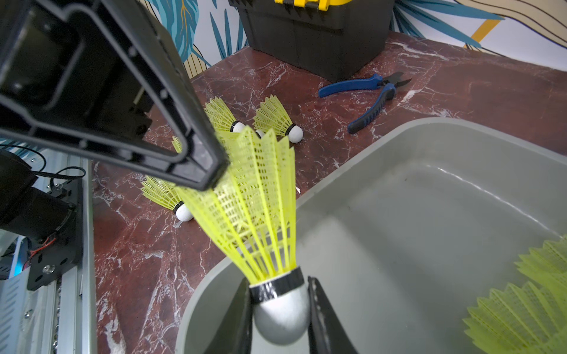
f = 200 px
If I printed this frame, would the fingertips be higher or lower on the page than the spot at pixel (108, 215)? In the frame, the fingertips appear lower than the spot at pixel (108, 215).
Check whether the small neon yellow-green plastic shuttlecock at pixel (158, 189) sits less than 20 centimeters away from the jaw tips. Nope
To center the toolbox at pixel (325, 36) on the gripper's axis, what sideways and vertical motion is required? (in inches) The in-plane displacement from the gripper axis to the toolbox at pixel (325, 36) amounts to 3 inches right and 5 inches up.
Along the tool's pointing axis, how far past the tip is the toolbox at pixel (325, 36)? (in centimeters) It's 34 centimeters.
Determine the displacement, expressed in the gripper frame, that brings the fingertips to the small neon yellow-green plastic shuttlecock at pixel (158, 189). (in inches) The gripper should go 7 inches left, 2 inches down and 7 inches forward.
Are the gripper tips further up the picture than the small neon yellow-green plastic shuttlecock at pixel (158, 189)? Nope.
